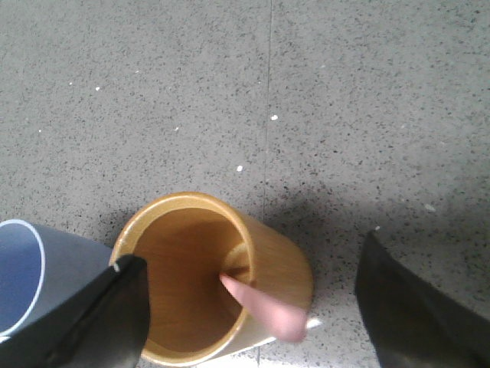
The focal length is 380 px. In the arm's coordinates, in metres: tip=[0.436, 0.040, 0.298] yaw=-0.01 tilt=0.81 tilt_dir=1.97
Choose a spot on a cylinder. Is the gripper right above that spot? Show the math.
Cylinder: pixel (276, 261)
Where the gripper would land: (261, 280)
Offset right in the image ≈ -0.019 m, after correcting for the viewing angle (in raw pixels, the point is right of the landing spot)
Offset up in the image ≈ 0.017 m
Image right, in the arm's axes = (cos(yaw), sin(yaw)) = (cos(-0.01), sin(-0.01)) = (1.000, -0.010)
Image up, in the arm's axes = (-sin(yaw), cos(yaw)) = (0.010, 1.000)
Move = offset right · image right + offset up · image up = -0.019 · (1.000, -0.010) + 0.017 · (0.010, 1.000) = (-0.019, 0.017) m
Goal = tip + move = (0.436, 0.040) + (-0.019, 0.017) = (0.417, 0.057) m
Length of the move = √((-0.019)² + 0.017²) = 0.025 m
Lined up (within 0.02 m)? 0.025 ≥ 0.02, so no
